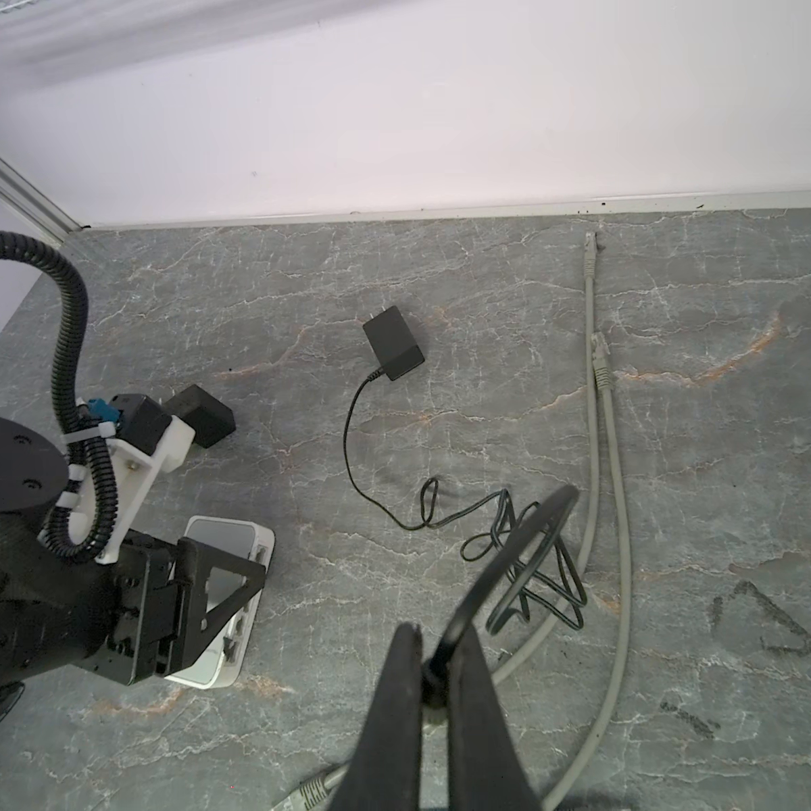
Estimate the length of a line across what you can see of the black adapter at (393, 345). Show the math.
True size ≈ 5.4 cm
Edge pixels: (377, 316), (408, 371)
Size in the image = √((408 - 377)² + (371 - 316)²) = 63 px
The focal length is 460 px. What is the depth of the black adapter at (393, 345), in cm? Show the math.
Distance from the camera = focal length × true size / size in the image = 460 × 5.4 / 63 = 39.4 cm
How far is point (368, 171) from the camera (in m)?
0.48
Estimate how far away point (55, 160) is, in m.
0.60
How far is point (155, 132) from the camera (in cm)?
51.5
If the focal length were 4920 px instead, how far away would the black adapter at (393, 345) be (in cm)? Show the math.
Distance from the camera = focal length × true size / size in the image = 4920 × 5.4 / 63 = 421.7 cm
